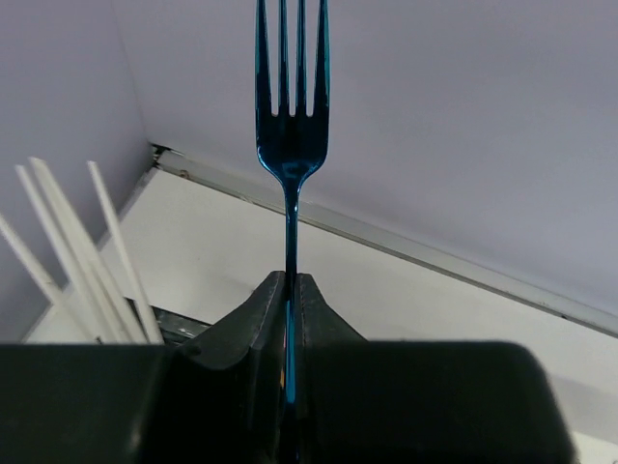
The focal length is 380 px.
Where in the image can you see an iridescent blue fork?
(290, 119)

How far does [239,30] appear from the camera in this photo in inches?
11.82

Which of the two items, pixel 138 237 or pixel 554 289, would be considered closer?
pixel 138 237

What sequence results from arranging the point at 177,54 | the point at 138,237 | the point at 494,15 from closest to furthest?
the point at 494,15, the point at 177,54, the point at 138,237

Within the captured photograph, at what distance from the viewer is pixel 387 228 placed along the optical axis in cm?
43.7

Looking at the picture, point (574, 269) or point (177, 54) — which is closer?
point (177, 54)

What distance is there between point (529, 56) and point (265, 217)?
27.2 centimetres

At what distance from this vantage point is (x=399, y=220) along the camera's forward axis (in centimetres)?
42.3

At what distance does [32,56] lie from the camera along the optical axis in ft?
0.89

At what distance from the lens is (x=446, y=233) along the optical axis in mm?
413

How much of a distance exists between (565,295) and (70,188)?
0.53 meters

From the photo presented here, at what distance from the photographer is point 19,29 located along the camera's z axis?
0.26 metres

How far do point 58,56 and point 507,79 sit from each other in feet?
1.11

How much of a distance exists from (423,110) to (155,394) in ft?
1.04

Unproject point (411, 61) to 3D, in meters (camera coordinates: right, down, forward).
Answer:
(0.078, -0.129, 0.275)

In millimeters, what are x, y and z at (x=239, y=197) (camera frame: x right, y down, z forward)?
(-74, -46, 430)

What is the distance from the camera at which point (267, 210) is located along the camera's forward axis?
418mm

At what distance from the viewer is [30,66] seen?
10.72 inches
